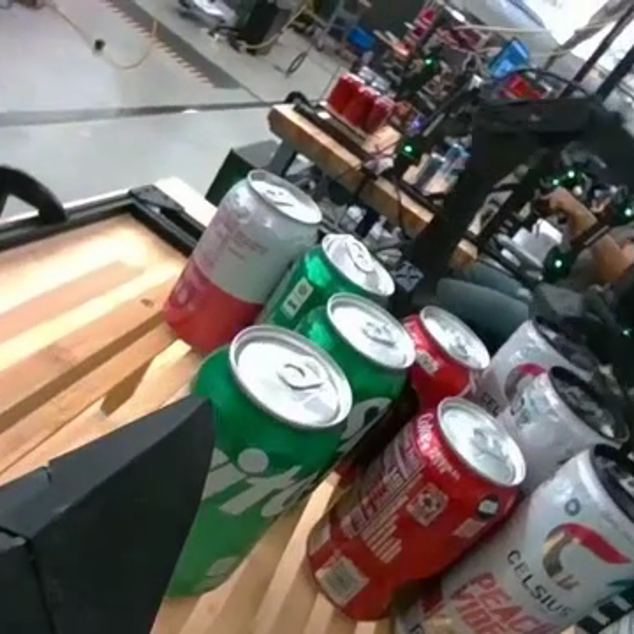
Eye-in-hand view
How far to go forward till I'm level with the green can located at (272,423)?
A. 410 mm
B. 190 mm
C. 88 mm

C. 88 mm

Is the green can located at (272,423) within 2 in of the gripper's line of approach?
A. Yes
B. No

B. No

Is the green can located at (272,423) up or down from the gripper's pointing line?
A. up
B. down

B. down

